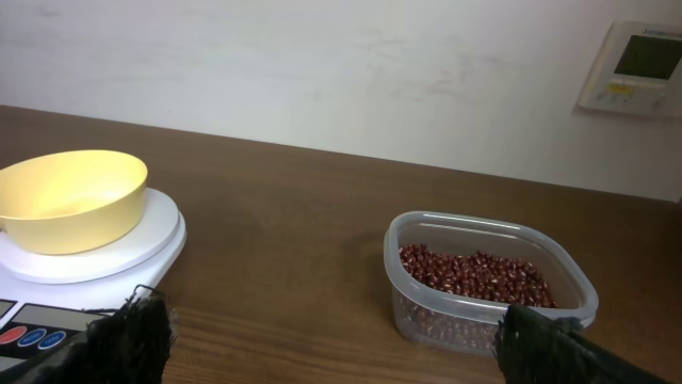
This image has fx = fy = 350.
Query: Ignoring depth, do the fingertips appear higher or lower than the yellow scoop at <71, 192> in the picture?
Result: lower
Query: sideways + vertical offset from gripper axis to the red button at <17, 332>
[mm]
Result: left 225 mm / down 119 mm
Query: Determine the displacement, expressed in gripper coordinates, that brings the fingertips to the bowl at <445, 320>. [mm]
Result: right 80 mm / down 125 mm / forward 125 mm
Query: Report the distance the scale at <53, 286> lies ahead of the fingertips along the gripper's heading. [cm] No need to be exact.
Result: 14 cm
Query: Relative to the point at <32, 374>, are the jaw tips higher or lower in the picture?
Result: higher
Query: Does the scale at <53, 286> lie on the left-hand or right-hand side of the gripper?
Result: left
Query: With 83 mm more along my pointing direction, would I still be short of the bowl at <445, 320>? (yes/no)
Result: yes
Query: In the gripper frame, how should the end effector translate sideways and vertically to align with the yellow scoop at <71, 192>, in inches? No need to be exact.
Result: left 10 in / down 3 in
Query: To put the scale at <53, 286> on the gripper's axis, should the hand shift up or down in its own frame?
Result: down
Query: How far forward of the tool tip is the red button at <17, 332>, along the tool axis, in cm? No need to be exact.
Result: 10 cm
